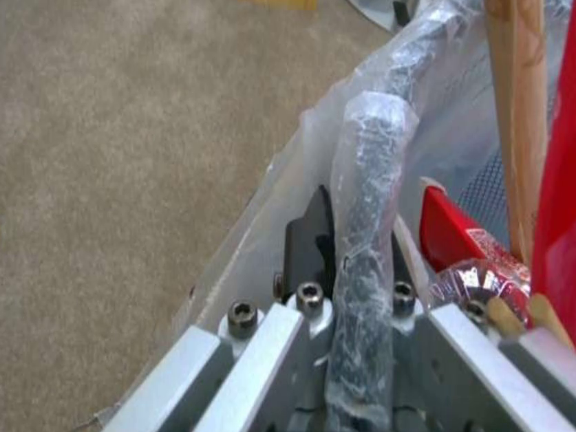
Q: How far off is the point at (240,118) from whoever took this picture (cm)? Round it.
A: About 67 cm
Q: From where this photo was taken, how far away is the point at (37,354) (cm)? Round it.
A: About 43 cm
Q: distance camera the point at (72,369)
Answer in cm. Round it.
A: About 42 cm
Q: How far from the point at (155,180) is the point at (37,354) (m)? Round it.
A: About 0.24 m
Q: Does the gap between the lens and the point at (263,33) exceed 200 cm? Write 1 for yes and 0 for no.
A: 0
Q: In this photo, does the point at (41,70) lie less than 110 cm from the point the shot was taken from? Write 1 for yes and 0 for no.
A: 1
